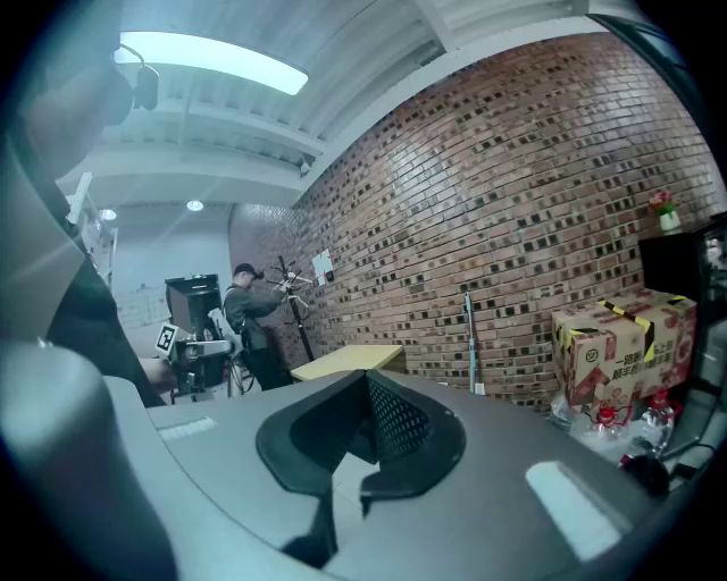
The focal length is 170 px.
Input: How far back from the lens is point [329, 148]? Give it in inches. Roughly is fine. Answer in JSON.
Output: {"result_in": 56}
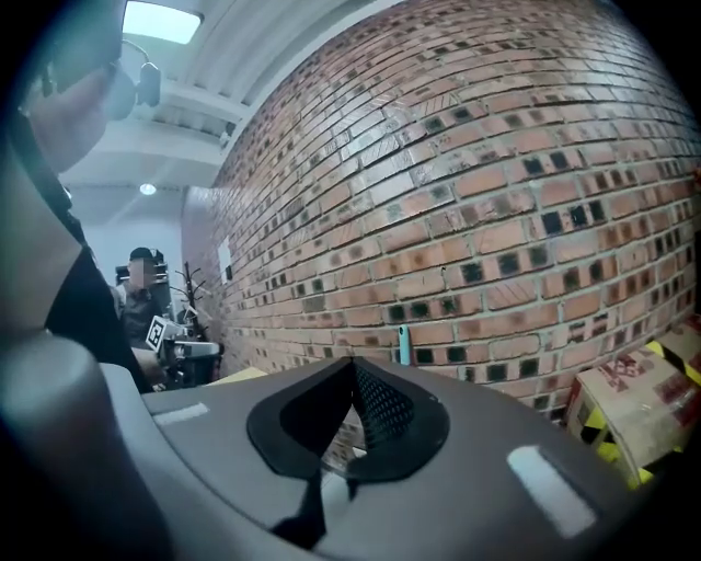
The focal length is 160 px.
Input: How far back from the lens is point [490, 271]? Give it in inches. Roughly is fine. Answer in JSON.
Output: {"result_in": 11}
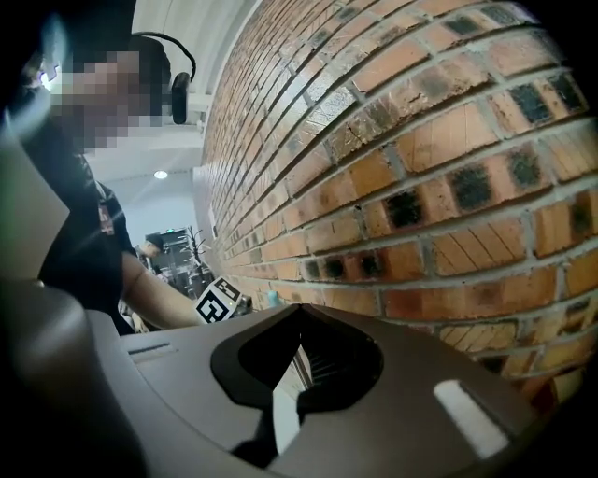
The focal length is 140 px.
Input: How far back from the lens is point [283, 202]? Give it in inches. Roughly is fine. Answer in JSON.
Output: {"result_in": 12}
